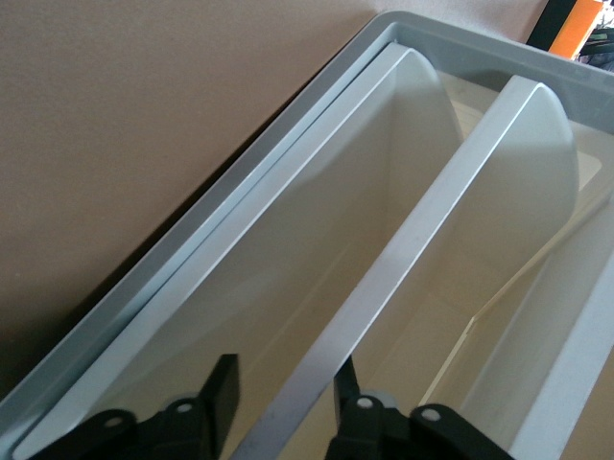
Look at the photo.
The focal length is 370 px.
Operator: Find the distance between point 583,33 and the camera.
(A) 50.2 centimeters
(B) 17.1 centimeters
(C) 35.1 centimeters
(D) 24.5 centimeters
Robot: A
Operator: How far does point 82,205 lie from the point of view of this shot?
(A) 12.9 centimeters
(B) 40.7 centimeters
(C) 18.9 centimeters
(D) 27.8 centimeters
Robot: A
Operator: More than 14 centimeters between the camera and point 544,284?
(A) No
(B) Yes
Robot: B
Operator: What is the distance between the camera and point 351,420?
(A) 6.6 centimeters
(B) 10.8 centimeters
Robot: B
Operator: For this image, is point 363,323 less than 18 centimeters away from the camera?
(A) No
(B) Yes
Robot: B
